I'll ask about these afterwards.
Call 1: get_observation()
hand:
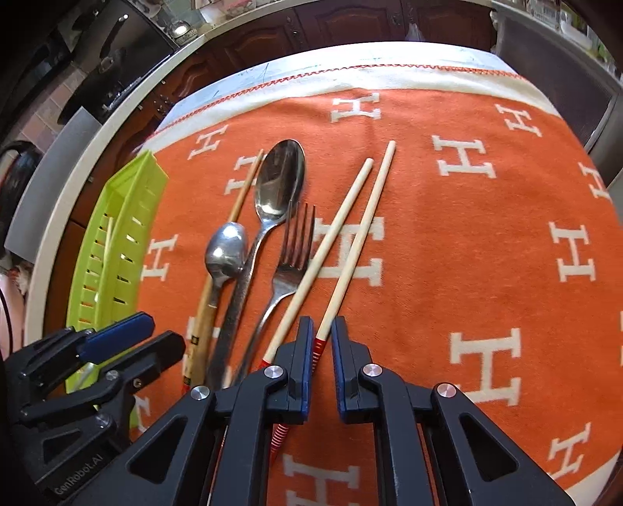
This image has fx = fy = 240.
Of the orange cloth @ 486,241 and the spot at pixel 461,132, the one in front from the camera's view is the orange cloth @ 486,241.
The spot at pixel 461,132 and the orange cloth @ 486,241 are 4.1 inches apart.
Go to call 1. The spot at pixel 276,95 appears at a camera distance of 9.1 inches.
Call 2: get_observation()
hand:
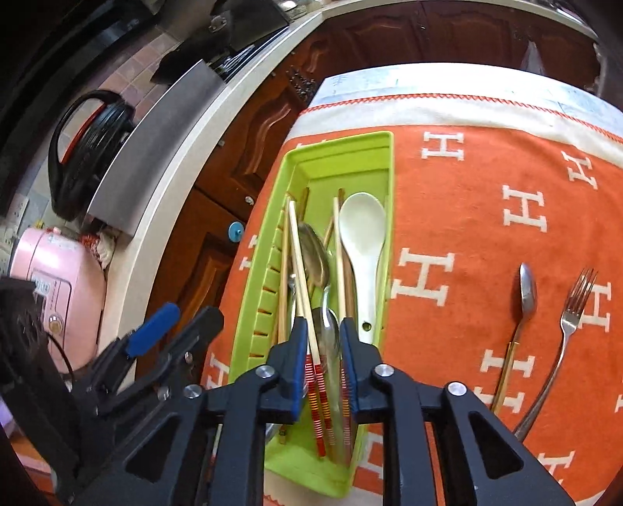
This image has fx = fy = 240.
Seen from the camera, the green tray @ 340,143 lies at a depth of 8.5 inches.
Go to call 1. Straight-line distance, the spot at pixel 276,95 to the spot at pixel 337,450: 13.4 inches.
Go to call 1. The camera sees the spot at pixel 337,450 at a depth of 4.1 inches.
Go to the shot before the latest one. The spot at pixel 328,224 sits 6.0 inches from the camera.
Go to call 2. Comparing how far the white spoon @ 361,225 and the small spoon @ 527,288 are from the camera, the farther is the white spoon.
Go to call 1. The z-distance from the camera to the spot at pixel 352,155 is 6.6 inches.
